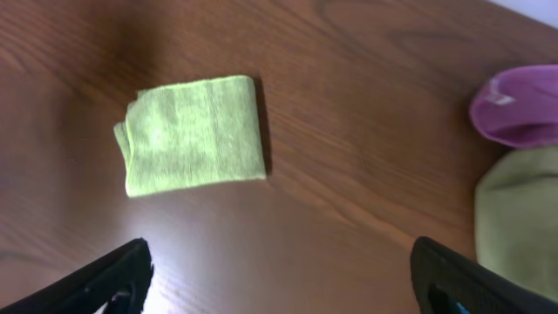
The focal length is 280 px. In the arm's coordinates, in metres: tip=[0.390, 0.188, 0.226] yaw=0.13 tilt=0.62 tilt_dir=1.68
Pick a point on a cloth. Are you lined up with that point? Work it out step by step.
Cloth: pixel (187, 134)
Spot straight below the gripper: (273, 224)
Gap right in the picture ≈ -0.095 m
Gap up in the picture ≈ 0.096 m
Picture right, in the arm's axes = (cos(yaw), sin(yaw)) = (cos(0.13), sin(0.13)) = (0.992, 0.130)
Picture up, in the arm's axes = (-sin(yaw), cos(yaw)) = (-0.130, 0.992)
Move = gap right × picture right + gap up × picture up = -0.095 × (0.992, 0.130) + 0.096 × (-0.130, 0.992) = (-0.107, 0.083) m
Target = tip + move = (0.390, 0.188) + (-0.107, 0.083) = (0.283, 0.271) m
Length of the move = √((-0.107)² + 0.083²) = 0.135 m
Lined up (within 0.02 m)? 0.135 ≥ 0.02, so no
